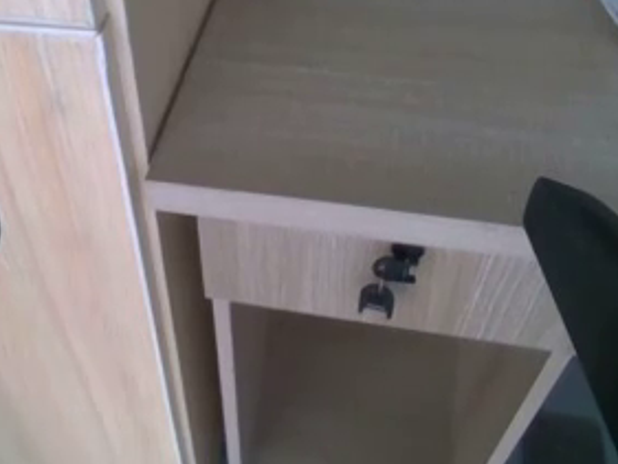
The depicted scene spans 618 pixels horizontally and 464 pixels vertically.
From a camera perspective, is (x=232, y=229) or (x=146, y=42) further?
(x=232, y=229)

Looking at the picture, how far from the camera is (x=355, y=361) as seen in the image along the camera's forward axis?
3.360 feet

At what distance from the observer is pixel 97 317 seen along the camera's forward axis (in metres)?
0.595

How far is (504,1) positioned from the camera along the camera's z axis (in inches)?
23.89

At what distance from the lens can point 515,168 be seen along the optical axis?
0.489 m

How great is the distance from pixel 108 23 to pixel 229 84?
144 millimetres

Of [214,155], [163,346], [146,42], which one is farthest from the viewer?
[163,346]

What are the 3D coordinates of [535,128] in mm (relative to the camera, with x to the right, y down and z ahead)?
(149, -68, 514)

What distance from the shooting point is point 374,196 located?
46.7 centimetres

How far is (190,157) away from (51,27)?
13.1 cm

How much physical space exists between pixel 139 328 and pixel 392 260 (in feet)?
0.775

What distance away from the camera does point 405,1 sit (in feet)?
1.978

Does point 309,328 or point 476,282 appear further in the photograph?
point 309,328

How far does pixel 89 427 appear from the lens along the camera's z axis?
0.762 metres

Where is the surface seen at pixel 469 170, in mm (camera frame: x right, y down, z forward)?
(101, -38, 486)

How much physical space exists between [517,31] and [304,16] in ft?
0.532

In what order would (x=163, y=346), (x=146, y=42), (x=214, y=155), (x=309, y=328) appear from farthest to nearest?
(x=309, y=328) → (x=163, y=346) → (x=214, y=155) → (x=146, y=42)

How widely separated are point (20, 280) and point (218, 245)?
18.0 cm

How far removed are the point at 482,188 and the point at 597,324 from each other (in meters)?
0.368

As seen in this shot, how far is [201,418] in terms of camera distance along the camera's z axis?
79.6cm

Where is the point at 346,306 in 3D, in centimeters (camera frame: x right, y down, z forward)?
(2.7, 5.8, 55.2)

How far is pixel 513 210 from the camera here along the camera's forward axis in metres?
0.466

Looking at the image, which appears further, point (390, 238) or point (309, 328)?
point (309, 328)
